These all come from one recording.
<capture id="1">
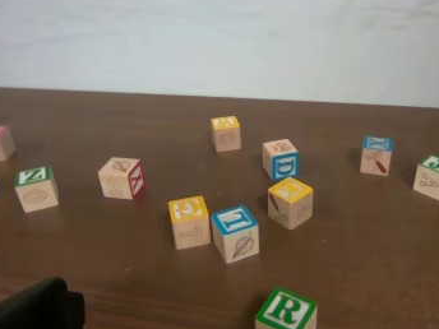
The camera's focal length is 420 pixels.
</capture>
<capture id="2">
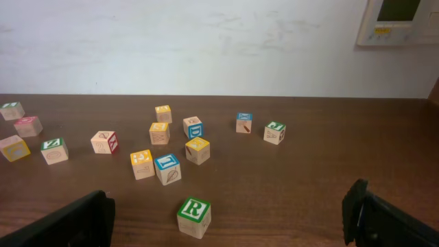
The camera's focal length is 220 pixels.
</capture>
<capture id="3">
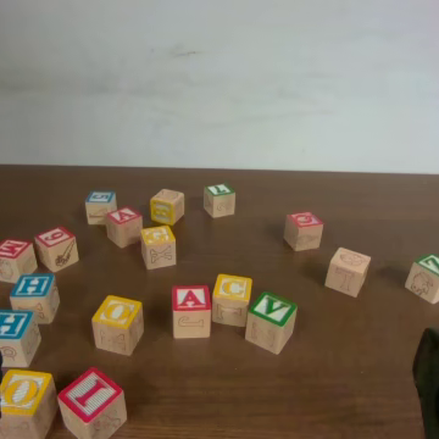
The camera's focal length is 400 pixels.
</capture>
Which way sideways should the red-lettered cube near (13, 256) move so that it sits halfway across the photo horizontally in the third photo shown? right
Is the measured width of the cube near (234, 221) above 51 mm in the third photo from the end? nope
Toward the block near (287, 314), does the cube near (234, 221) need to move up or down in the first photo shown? down
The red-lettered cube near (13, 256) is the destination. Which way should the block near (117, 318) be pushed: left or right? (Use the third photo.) left
